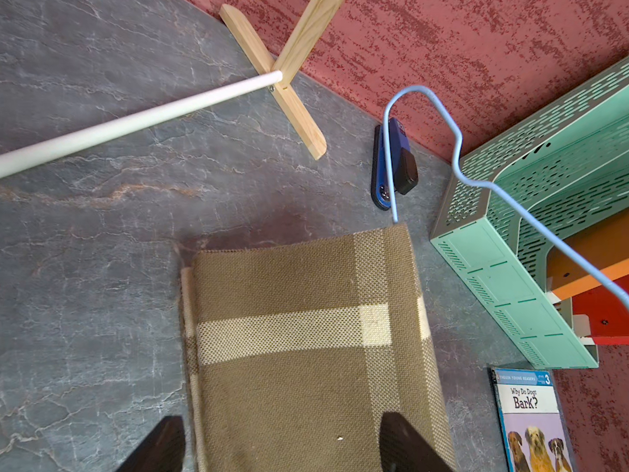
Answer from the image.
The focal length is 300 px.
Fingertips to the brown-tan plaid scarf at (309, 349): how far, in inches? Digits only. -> 4.6
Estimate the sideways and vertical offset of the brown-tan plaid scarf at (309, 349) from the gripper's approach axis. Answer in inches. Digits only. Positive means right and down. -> (0.8, 2.3)
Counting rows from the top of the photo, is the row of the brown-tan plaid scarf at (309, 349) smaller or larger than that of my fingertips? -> smaller
